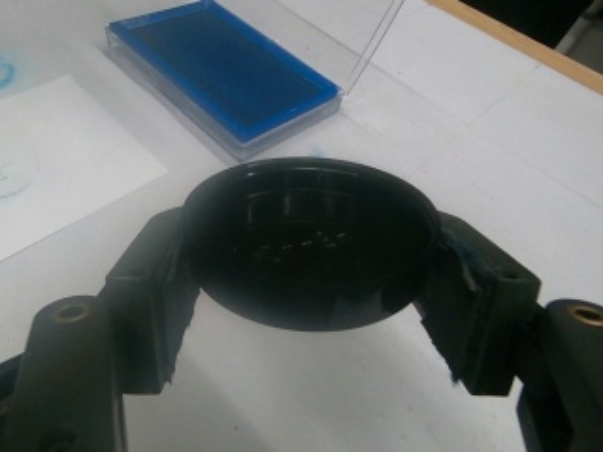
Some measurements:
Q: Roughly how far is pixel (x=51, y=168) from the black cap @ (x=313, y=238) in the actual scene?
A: 16.6 cm
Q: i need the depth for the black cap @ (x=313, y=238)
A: 9.3 cm
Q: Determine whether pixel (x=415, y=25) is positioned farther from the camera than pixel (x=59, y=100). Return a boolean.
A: True
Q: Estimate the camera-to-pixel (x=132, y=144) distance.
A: 21.7 cm
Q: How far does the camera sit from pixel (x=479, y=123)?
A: 30.2 cm
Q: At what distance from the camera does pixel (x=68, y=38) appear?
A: 26.0 cm
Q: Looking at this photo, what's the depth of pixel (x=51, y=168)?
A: 19.5 cm
